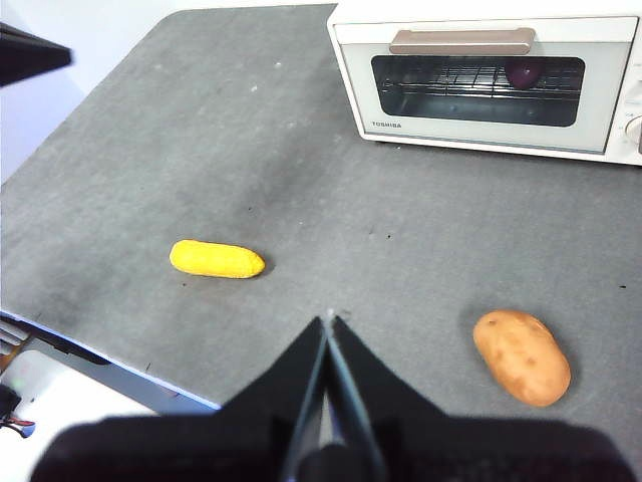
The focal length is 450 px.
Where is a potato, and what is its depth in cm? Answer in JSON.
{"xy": [522, 356], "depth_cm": 38.2}
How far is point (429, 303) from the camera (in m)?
0.49
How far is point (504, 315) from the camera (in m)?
0.41
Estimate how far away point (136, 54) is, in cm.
101.5
